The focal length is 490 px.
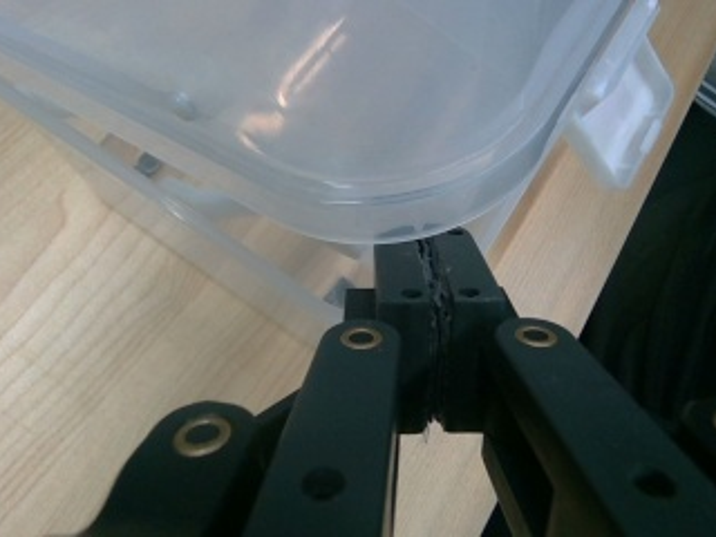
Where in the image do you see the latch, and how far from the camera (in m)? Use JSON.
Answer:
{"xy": [627, 115], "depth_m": 0.216}

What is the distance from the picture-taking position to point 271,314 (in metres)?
0.24

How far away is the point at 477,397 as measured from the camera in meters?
0.09

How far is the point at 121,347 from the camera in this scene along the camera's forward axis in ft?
0.74

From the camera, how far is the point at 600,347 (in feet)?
1.01

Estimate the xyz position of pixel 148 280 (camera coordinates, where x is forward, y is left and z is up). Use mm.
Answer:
(237, 99, -6)

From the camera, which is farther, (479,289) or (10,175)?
(10,175)

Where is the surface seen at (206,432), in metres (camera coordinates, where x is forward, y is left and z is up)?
(0.062, 0.019, -0.021)

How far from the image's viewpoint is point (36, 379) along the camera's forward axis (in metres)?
0.22

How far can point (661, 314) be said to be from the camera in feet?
0.97

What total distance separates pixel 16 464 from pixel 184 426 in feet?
0.66

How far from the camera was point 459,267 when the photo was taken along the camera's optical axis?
0.320 feet

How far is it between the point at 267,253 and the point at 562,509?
0.676 feet

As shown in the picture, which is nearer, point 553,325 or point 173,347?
point 553,325

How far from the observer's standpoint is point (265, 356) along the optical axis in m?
0.23

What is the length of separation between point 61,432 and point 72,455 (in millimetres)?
11

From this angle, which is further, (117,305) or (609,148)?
(117,305)

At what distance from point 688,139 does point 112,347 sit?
444mm
